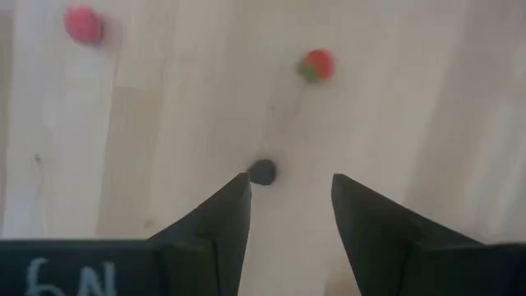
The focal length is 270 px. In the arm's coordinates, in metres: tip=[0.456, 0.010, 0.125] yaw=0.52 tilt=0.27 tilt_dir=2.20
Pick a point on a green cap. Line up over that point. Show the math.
Green cap: pixel (316, 65)
Spot straight below the gripper: (279, 154)
Gap right in the image: about 0.031 m
Gap up in the image: about 0.077 m
Image right, in the arm's axes = (cos(yaw), sin(yaw)) = (cos(0.52), sin(0.52)) = (0.868, 0.497)
Image up, in the arm's axes = (-sin(yaw), cos(yaw)) = (-0.497, 0.868)
Move = gap right * image right + gap up * image up = 0.031 * (0.868, 0.497) + 0.077 * (-0.497, 0.868) = (-0.011, 0.082) m
New position = tip + move = (0.456, 0.010) + (-0.011, 0.082) = (0.445, 0.092) m
Length of the move = sqrt((-0.011)^2 + 0.082^2) = 0.083 m
Lined up before moving (within 0.02 m)? 0.083 >= 0.02, so no
